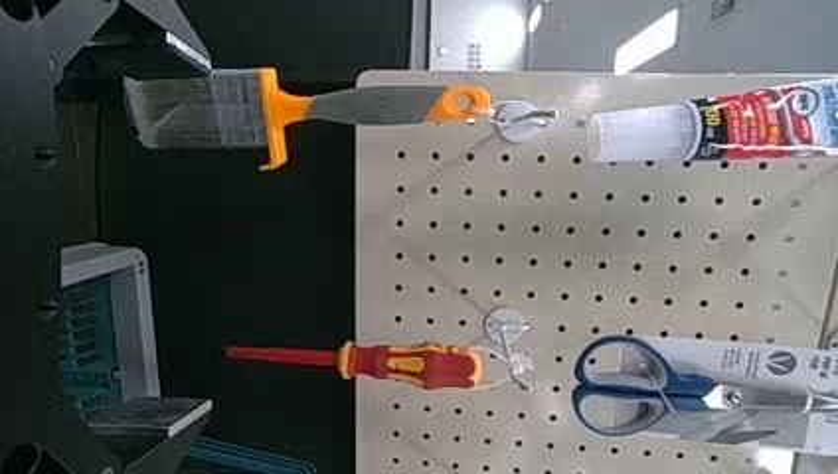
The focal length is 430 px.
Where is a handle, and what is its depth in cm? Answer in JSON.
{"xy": [435, 366], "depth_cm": 29.2}
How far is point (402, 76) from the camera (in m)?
0.354
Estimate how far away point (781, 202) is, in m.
0.344
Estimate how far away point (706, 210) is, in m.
0.350
